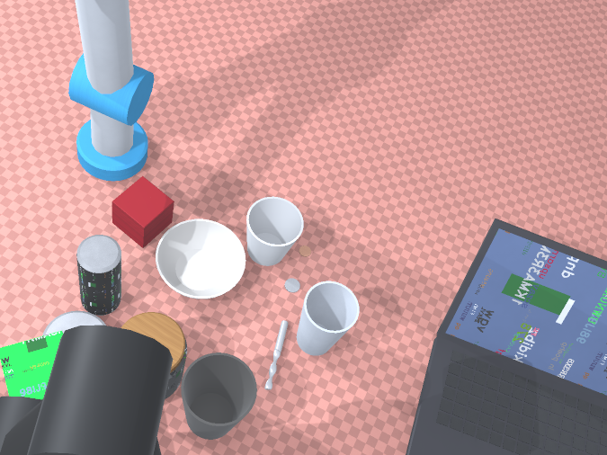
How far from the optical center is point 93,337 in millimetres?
467

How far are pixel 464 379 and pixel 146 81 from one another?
1.951 feet

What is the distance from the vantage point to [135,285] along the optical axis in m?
1.10

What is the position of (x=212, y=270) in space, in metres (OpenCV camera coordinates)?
(-0.129, 0.060, 1.127)

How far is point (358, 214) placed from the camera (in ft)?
4.03

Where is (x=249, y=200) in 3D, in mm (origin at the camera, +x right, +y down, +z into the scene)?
(-82, -40, 1202)

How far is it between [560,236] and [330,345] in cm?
46.1

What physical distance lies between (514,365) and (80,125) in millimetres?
734

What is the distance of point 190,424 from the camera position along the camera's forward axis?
3.232ft

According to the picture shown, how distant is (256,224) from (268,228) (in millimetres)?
26

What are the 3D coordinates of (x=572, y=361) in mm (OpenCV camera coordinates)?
(376, 187, 1118)

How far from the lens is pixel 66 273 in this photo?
108.5 centimetres

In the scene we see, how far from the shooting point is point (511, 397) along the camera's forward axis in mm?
1111

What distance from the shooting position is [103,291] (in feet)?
3.28

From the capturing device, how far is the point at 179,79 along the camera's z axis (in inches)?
50.89

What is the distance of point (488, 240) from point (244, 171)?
15.34 inches

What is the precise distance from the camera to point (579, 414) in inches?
43.99

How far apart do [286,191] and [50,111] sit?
381mm
